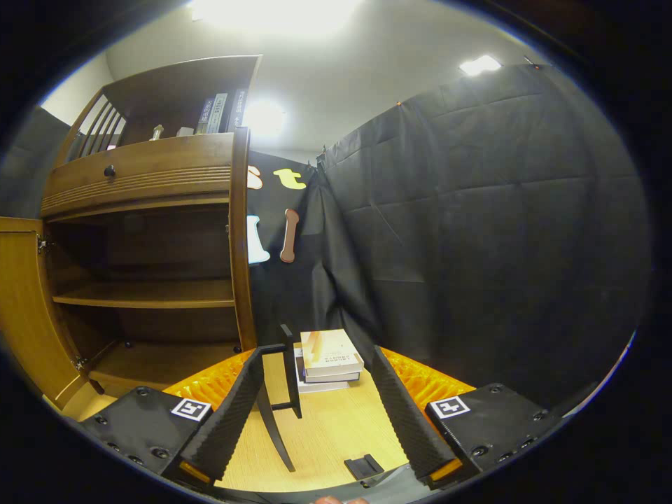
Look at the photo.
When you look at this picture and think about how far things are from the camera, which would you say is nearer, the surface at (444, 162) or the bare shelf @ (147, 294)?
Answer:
The bare shelf @ (147, 294).
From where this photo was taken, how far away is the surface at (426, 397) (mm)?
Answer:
75mm.
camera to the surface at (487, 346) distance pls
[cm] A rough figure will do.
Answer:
59cm.
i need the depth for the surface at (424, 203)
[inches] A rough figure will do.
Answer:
33in.
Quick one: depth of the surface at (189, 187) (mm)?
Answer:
325mm.
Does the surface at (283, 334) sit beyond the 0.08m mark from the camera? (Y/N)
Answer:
Y.
